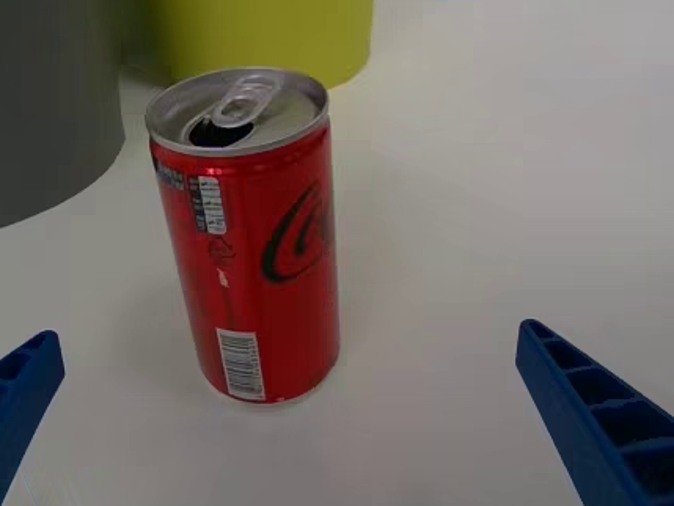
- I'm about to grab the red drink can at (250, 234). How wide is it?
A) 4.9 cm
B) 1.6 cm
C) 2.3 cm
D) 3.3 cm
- A
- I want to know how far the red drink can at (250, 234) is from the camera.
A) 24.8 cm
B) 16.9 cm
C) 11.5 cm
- B
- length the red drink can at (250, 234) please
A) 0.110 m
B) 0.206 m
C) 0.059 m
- A
